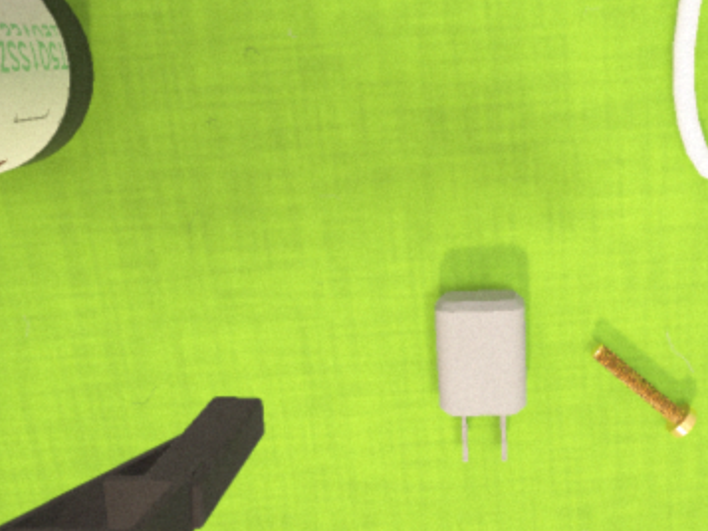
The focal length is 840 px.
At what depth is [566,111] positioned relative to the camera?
25.0cm

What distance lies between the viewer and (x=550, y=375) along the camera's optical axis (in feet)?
0.893

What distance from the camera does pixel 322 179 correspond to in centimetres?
26.9

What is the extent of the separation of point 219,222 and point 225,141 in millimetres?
26

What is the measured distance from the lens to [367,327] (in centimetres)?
27.9

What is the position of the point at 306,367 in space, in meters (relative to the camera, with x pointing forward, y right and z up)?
(0.286, -0.015, -0.034)

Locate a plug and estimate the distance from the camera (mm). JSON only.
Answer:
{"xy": [480, 355], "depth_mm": 257}

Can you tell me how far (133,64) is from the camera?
0.270 meters

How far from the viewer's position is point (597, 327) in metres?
0.265

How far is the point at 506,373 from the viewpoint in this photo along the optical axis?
257 mm

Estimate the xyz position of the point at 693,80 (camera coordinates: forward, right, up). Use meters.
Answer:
(0.236, 0.101, 0.056)

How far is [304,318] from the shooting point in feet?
0.925

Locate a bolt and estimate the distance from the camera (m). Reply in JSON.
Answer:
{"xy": [653, 397], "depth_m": 0.260}
